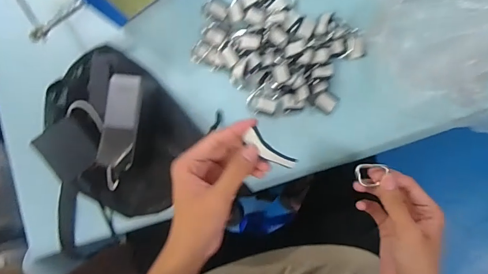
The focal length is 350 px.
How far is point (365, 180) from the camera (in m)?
0.380
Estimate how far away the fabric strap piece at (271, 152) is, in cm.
35.7
